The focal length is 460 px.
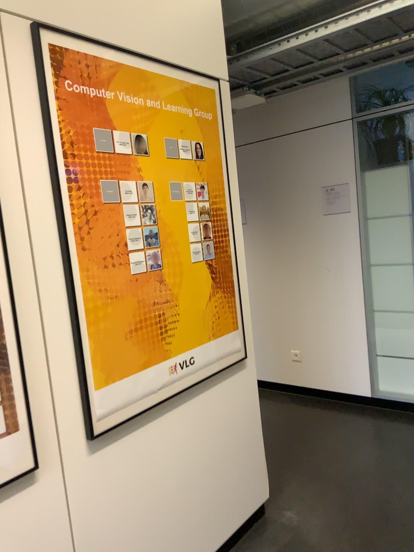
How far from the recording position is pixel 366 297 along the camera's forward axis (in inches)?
137

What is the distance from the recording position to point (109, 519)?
1.55 metres

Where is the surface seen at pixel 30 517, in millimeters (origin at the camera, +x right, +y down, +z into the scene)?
(-511, 720, 1332)

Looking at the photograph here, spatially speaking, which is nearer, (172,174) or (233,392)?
(172,174)

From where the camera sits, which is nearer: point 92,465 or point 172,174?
point 92,465

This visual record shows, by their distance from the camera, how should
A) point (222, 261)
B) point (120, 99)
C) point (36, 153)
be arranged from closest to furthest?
point (36, 153) → point (120, 99) → point (222, 261)

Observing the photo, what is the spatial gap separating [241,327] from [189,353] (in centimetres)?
41

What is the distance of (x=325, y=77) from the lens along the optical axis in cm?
294

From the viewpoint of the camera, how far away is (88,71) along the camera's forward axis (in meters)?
1.50

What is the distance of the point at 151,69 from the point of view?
172 centimetres

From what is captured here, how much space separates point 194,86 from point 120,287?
95 centimetres

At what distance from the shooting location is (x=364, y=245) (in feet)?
11.3

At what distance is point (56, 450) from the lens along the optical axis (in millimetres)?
1393

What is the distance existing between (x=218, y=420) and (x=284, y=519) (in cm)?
71

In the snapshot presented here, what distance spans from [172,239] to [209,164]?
0.43 meters

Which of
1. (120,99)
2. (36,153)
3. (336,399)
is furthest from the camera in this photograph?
(336,399)

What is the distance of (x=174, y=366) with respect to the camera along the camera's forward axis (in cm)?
180

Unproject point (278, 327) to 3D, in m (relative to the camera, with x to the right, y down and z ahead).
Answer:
(0.62, 0.49, 3.91)

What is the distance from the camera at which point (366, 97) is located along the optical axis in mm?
3533

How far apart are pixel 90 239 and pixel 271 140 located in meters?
2.57

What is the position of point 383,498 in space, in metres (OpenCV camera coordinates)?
(0.92, 1.19, 2.38)

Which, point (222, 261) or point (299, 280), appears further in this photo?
point (299, 280)

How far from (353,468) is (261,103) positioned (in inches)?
103
